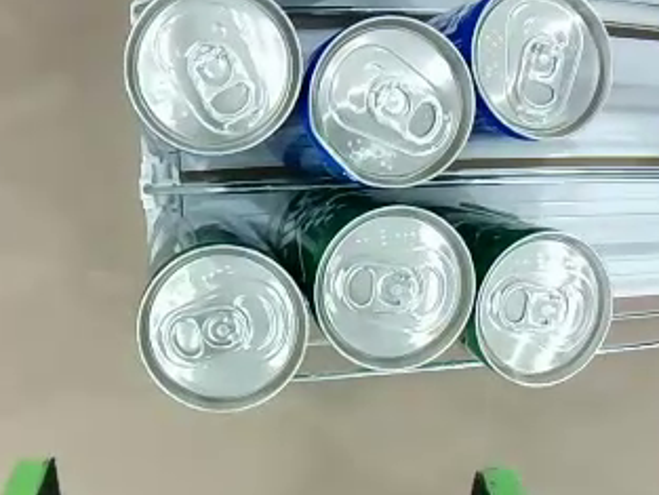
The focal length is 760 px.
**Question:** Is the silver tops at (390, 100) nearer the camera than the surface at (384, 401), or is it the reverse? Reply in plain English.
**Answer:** The silver tops at (390, 100) is closer to the camera.

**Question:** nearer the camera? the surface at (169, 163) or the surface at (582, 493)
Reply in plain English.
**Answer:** The surface at (169, 163) is nearer the lens.

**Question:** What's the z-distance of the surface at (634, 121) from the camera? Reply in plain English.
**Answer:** The camera is 0.388 metres from the surface at (634, 121).

